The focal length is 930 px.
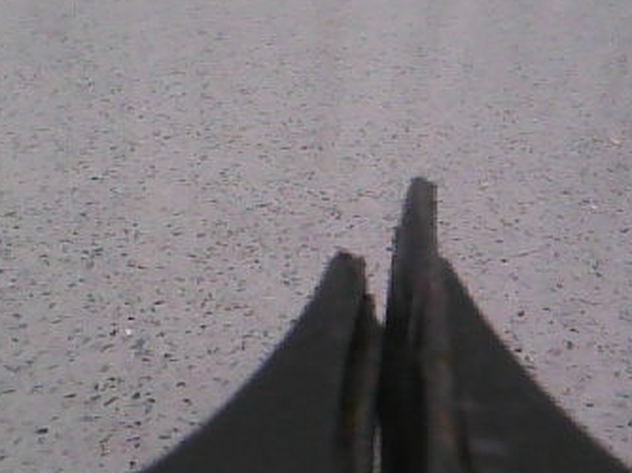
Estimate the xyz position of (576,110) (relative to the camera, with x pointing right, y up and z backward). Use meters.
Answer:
(0.134, 0.064, -0.465)

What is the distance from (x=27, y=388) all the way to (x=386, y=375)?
0.17 meters

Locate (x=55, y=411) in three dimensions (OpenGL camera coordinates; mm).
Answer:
(-66, -44, -253)

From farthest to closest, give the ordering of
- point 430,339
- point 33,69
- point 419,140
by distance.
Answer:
1. point 33,69
2. point 419,140
3. point 430,339

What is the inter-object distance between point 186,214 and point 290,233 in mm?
40

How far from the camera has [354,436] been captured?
0.09 metres

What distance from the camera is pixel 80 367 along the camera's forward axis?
269 mm

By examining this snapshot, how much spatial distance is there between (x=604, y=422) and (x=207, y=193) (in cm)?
17.5

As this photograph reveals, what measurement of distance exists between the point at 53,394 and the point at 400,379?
0.568 ft

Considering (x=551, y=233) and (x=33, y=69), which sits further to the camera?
(x=33, y=69)

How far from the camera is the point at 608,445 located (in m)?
0.25

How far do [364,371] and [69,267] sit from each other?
22.8 centimetres

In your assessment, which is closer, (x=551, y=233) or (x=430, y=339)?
(x=430, y=339)

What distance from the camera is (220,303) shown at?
11.72 inches

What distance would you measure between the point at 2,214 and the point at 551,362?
19.7 centimetres

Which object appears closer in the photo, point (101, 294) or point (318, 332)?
point (318, 332)

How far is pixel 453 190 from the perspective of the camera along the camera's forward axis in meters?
0.38

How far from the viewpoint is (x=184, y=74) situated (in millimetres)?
486

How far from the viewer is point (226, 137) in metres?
0.41

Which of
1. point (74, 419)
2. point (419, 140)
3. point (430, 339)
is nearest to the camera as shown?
point (430, 339)

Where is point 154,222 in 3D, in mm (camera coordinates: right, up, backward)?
(-58, 6, -342)

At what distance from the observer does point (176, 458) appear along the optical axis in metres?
0.08

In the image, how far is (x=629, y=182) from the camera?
1.274 feet
